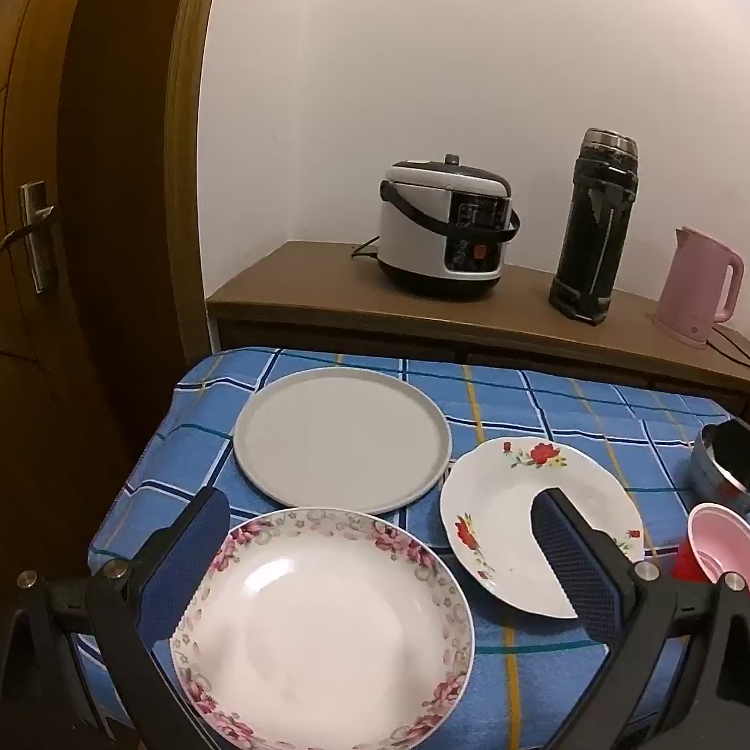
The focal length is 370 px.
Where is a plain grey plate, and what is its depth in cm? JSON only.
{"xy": [342, 437], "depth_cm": 34.3}
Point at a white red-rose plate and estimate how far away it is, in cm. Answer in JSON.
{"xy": [501, 511], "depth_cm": 27.5}
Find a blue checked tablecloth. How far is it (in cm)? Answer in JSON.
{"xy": [554, 404], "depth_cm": 41.2}
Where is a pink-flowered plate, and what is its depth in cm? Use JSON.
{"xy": [321, 631], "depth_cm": 18.6}
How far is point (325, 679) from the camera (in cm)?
15.8
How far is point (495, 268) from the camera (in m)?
0.54
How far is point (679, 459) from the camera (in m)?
0.34
